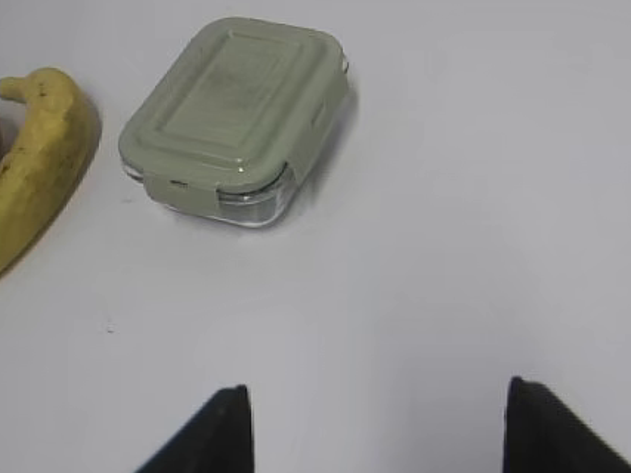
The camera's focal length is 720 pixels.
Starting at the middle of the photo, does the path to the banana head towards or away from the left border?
towards
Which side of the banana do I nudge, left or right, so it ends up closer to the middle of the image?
left
